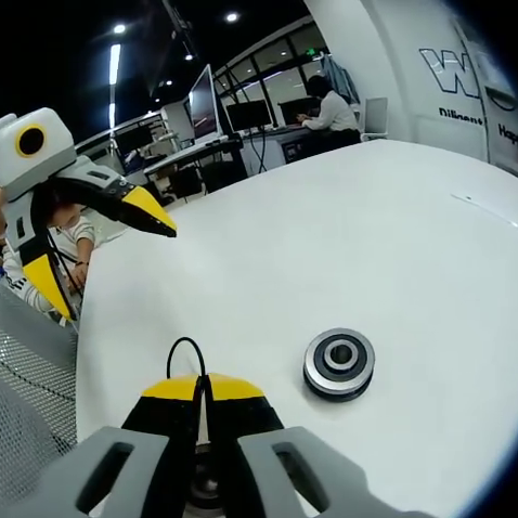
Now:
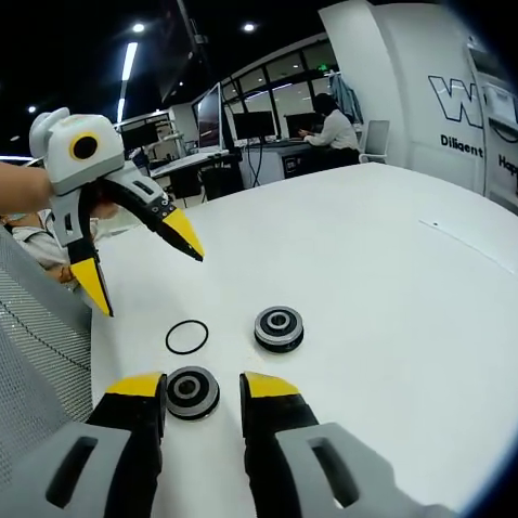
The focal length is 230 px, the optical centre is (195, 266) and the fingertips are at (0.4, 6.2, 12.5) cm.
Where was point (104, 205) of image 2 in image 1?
[64, 209]
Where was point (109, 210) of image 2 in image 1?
[71, 214]
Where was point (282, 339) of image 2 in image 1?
[348, 387]
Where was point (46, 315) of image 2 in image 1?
[29, 353]
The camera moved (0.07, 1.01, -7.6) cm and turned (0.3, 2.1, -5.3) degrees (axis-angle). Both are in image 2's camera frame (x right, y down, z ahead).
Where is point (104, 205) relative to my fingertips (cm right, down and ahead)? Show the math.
Match in image 1: (64, 209)
Lens distortion: too large to triangulate
Depth: about 23.2 cm
Right of the camera: about -9.9 cm
Down from the camera: about -6.7 cm
From the fingertips = (right, down, depth) - fingertips = (-9.9, -6.7, 23.2) - (0.4, 6.2, 12.5) = (-10.3, -12.9, 10.7) cm
Would closing now pinch that exact spot? no
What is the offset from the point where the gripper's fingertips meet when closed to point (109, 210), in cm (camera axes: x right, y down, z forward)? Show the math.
Match in image 1: (71, 214)
Lens distortion: too large to triangulate
Depth: about 24.4 cm
Right of the camera: about -9.7 cm
Down from the camera: about -6.3 cm
From the fingertips = (right, down, depth) - fingertips = (-9.7, -6.3, 24.4) - (0.4, 6.2, 12.5) = (-10.1, -12.5, 11.9) cm
Would closing now pinch that exact spot? no
